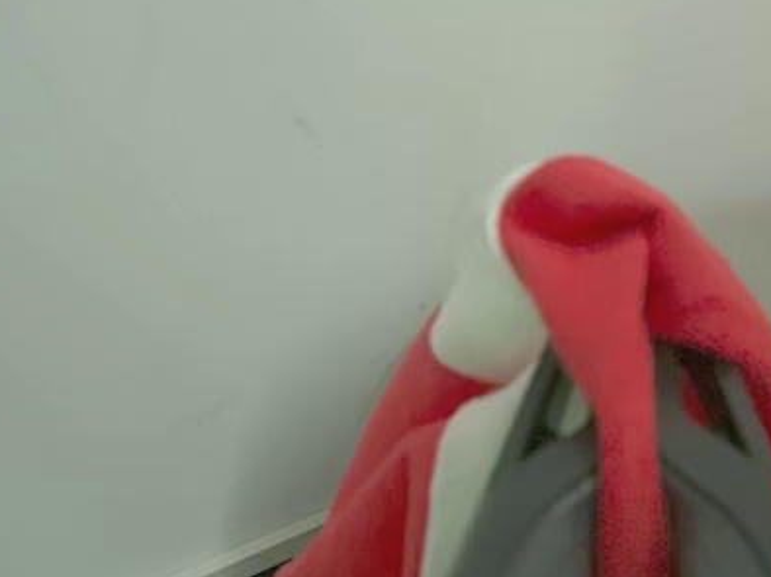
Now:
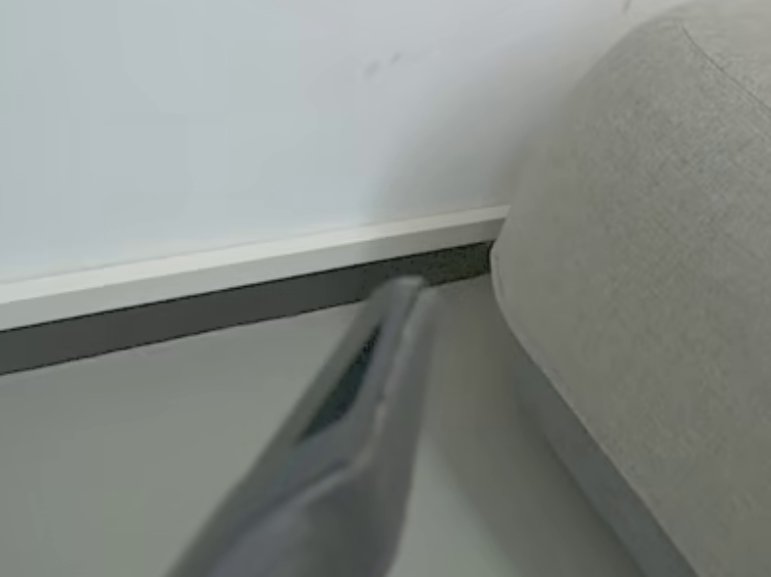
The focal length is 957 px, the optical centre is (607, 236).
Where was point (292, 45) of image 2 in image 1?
[123, 427]
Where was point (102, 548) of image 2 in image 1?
out of view
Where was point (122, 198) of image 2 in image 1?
out of view
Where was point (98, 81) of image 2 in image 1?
out of view
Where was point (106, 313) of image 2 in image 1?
out of view
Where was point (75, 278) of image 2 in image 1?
out of view
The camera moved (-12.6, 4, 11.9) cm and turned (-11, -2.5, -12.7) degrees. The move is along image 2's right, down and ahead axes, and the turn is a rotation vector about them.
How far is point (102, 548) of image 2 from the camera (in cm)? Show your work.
In image 1: out of view, so can't triangulate
Depth ≈ 53.4 cm
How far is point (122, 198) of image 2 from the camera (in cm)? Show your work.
In image 1: out of view, so can't triangulate
Depth ≈ 53.1 cm
